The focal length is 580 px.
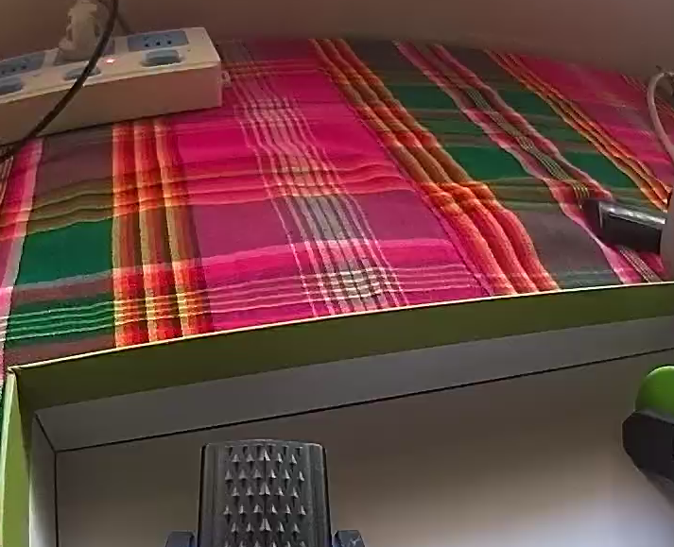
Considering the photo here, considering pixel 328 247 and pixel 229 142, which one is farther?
pixel 229 142

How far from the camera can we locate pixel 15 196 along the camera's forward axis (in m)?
0.226

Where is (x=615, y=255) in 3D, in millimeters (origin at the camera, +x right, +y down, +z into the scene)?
(122, -13, 236)

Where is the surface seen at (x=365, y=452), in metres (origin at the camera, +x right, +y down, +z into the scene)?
(0.008, 0.046, 0.145)

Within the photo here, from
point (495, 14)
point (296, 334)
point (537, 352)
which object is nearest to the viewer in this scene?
point (296, 334)

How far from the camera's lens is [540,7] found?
0.426 m

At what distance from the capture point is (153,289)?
0.608 ft

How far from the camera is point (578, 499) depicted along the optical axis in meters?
0.142

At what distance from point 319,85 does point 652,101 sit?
0.273 m

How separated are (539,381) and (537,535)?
51 mm

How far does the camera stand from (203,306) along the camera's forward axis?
181mm

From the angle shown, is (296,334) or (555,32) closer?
(296,334)

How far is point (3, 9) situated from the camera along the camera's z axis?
1.032ft

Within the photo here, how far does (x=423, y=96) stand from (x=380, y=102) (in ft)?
0.110

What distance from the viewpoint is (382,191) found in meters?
0.245

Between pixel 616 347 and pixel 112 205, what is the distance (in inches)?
7.62

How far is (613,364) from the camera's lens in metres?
0.181

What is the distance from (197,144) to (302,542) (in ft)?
0.666

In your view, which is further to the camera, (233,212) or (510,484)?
(233,212)

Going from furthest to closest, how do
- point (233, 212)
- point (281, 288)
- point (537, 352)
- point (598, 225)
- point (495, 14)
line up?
1. point (495, 14)
2. point (598, 225)
3. point (233, 212)
4. point (281, 288)
5. point (537, 352)

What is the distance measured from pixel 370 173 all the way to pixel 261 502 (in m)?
0.175

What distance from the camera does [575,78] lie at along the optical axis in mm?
420

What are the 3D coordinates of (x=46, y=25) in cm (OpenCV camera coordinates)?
(-18.4, -17.8, 33.4)
